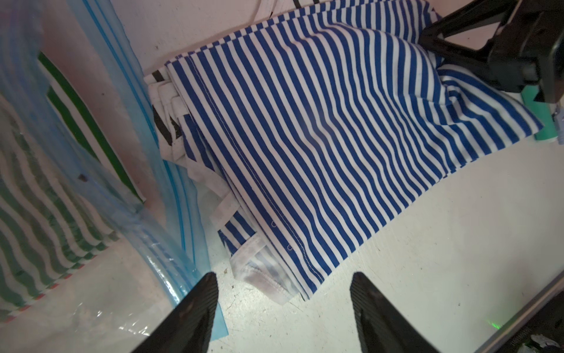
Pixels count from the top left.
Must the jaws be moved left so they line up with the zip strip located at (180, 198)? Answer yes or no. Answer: yes
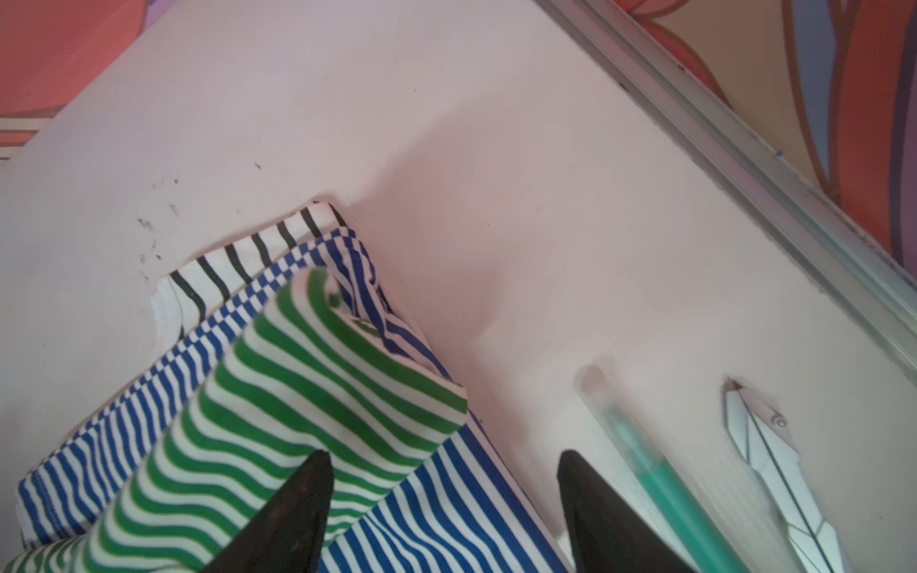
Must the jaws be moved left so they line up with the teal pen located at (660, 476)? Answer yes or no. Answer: no
